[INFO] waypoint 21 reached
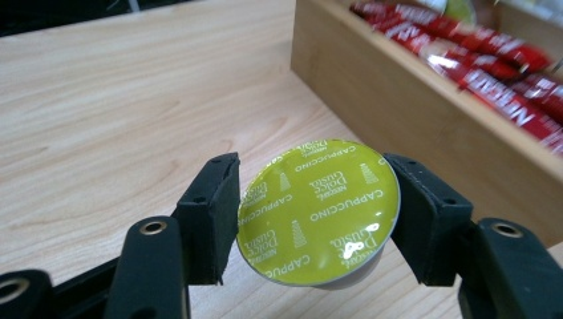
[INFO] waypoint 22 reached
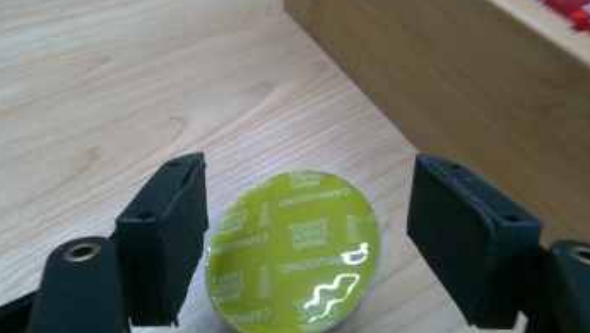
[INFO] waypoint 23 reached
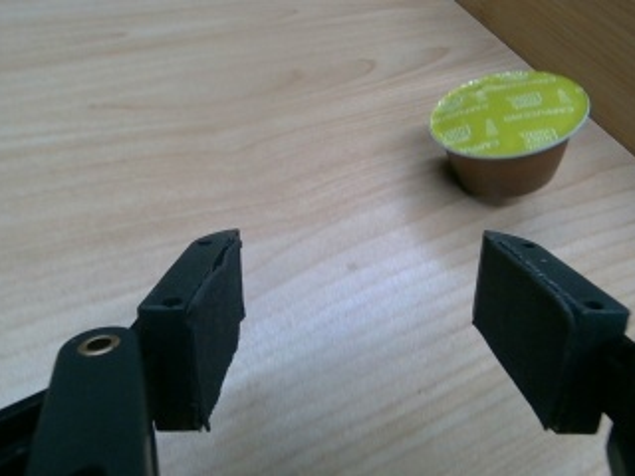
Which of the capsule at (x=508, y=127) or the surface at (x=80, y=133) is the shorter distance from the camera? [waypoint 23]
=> The capsule at (x=508, y=127) is the nearer one.
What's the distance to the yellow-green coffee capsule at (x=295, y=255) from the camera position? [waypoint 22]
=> 104 mm from the camera.
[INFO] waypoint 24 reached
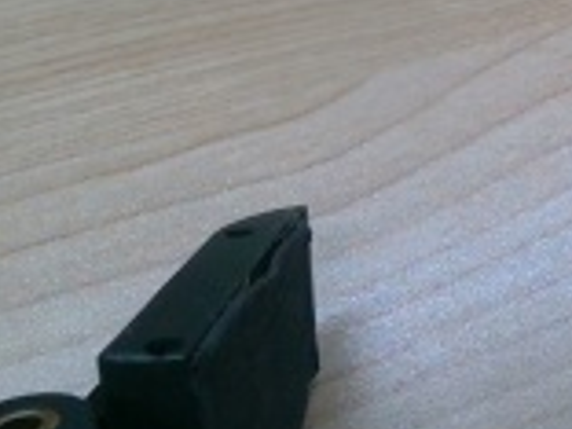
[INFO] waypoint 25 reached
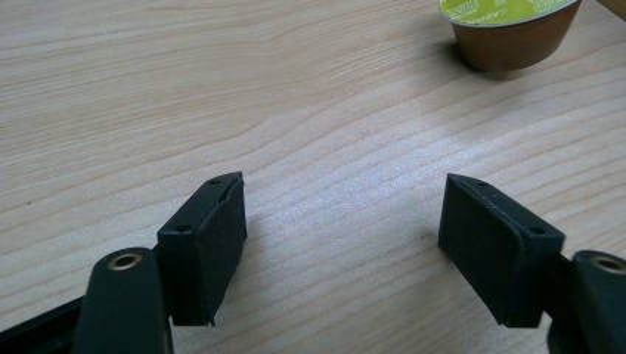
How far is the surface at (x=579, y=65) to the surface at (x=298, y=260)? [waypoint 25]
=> Straight line: 160 mm.
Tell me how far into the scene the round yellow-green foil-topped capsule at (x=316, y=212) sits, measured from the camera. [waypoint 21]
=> Around 73 mm.
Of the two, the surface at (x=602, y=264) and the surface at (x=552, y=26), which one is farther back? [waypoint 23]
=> Farther: the surface at (x=552, y=26)
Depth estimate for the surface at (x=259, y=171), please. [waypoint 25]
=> The camera is 122 mm from the surface at (x=259, y=171).
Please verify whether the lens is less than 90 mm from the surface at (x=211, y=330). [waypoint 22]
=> No
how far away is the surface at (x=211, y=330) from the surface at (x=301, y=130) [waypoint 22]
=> Just about 97 mm.
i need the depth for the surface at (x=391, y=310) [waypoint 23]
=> Around 144 mm.
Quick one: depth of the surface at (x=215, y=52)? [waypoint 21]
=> Its depth is about 295 mm.
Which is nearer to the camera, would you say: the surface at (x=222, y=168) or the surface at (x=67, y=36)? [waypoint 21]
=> the surface at (x=222, y=168)
